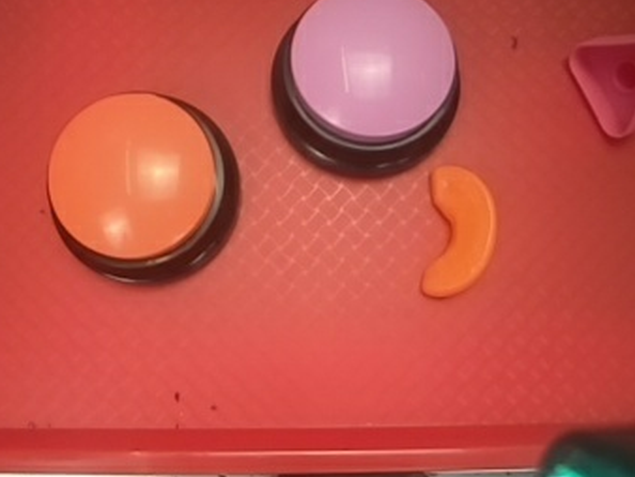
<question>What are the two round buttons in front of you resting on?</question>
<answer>A red textured tray</answer>
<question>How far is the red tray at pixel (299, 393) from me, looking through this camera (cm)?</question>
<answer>28.1 cm.</answer>
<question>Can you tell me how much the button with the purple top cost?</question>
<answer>I can't tell what it cost just from looking at it.</answer>
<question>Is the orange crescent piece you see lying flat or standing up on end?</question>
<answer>Lying flat</answer>
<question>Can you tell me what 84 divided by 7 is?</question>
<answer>84 divided by 7 is 12.</answer>
